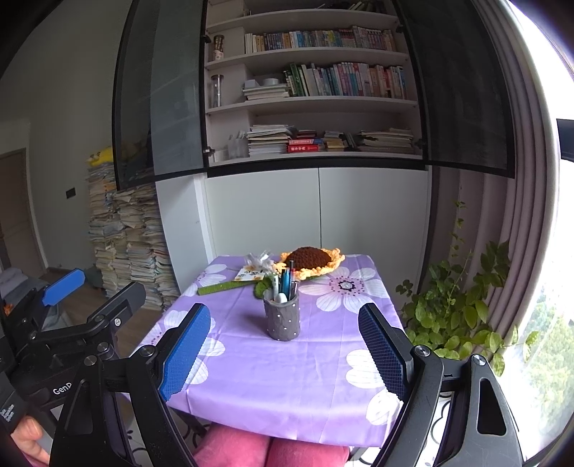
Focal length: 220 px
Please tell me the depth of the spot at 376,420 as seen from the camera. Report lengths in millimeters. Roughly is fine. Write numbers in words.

Two hundred forty-three millimetres

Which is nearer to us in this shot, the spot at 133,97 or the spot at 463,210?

The spot at 133,97

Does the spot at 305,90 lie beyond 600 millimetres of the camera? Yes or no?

Yes

